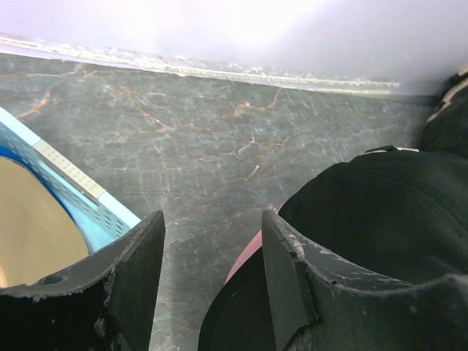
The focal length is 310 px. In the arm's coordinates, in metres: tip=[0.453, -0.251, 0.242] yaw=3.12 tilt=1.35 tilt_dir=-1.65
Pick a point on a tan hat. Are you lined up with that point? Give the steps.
Tan hat: at (17, 237)
Where the gripper would land if lowered straight down: (160, 284)
Error right in the image ≈ -0.142 m
Error up in the image ≈ 0.033 m
Image right, in the arm's axes = (cos(yaw), sin(yaw)) = (cos(3.12), sin(3.12)) = (-1.000, 0.022)
Image up, in the arm's axes = (-sin(yaw), cos(yaw)) = (-0.022, -1.000)
Move = error right · image right + error up · image up = -0.142 · (-1.000, 0.022) + 0.033 · (-0.022, -1.000) = (0.141, -0.036) m
New position = tip + move = (0.453, -0.251) + (0.141, -0.036) = (0.594, -0.287) m
Distance to move = √(0.141² + (-0.036)²) = 0.146 m
Lined up (within 0.02 m)? 0.146 ≥ 0.02, so no
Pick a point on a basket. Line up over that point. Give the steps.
Basket: at (98, 214)
Where the gripper would land if lowered straight down: (160, 284)
Error right in the image ≈ -0.071 m
Error up in the image ≈ 0.059 m
Image right, in the arm's axes = (cos(yaw), sin(yaw)) = (cos(3.12), sin(3.12)) = (-1.000, 0.022)
Image up, in the arm's axes = (-sin(yaw), cos(yaw)) = (-0.022, -1.000)
Move = error right · image right + error up · image up = -0.071 · (-1.000, 0.022) + 0.059 · (-0.022, -1.000) = (0.070, -0.061) m
New position = tip + move = (0.453, -0.251) + (0.070, -0.061) = (0.523, -0.312) m
Distance to move = √(0.070² + (-0.061)²) = 0.093 m
Lined up to begin with (within 0.02 m)? 0.093 ≥ 0.02, so no
